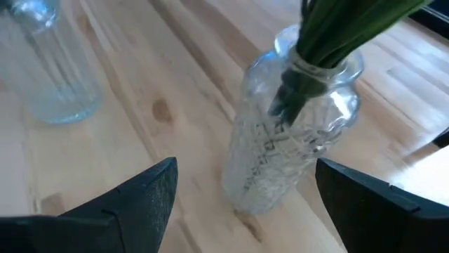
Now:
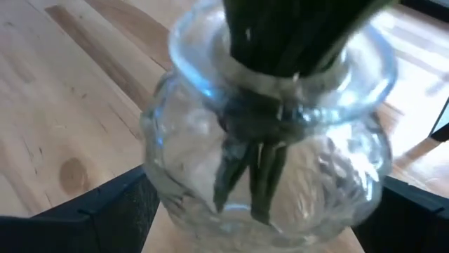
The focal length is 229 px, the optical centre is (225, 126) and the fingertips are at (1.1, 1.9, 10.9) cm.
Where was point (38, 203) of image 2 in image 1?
[140, 123]
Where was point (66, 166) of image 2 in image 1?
[157, 104]
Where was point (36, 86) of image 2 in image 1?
[140, 51]
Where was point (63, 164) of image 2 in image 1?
[155, 102]
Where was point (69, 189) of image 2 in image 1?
[157, 118]
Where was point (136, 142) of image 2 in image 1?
[204, 99]
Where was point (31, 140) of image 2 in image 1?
[135, 83]
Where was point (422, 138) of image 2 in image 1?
[426, 142]
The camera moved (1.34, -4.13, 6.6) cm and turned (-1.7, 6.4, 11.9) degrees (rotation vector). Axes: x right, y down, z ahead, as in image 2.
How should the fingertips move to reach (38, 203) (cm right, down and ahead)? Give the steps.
Match in image 1: (140, 123)
Lens distortion: small
Corrected for the turn = (140, 123) rotated by (1.7, -6.4, -11.9) degrees = (110, 137)
Shift in x = 110 - 38 = 72 px
Pixels from centre = 110 - 225 = -115 px
Depth = (focal length · move right - pixels from centre · move ahead) / shift = (229 · 1.34 - (-115) · 6.6) / 72 = (306.86 - (-759)) / 72 = 1065.86 / 72 = 14.8 cm
Right of the camera = (x - centre x) · depth / focal length = (38 - 225) · 14.8 / 229 = -12.1 cm
Down from the camera = (y - centre y) · depth / focal length = (203 - 126) · 14.8 / 229 = 5.0 cm
From the fingertips = (right, down, depth) - fingertips = (-12.1, 5.0, 14.8) - (1.1, 1.9, 10.9) = (-13.2, 3.1, 3.9) cm
Would the fingertips close on that exact spot? no
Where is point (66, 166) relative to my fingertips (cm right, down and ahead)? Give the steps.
Match in image 1: (157, 104)
Lens distortion: small
Corrected for the turn = (157, 104) rotated by (1.7, -6.4, -11.9) degrees = (124, 114)
Shift in x = 124 - 66 = 58 px
Pixels from centre = 124 - 225 = -101 px
Depth = (focal length · move right - pixels from centre · move ahead) / shift = (229 · 1.34 - (-101) · 6.6) / 58 = (306.86 - (-666.6)) / 58 = 973.46 / 58 = 16.8 cm
Right of the camera ≈ -11.8 cm
Down from the camera ≈ 3.0 cm
From the fingertips = (right, down, depth) - fingertips = (-11.8, 3.0, 16.8) - (1.1, 1.9, 10.9) = (-12.9, 1.1, 5.9) cm
Would the fingertips close on that exact spot? no
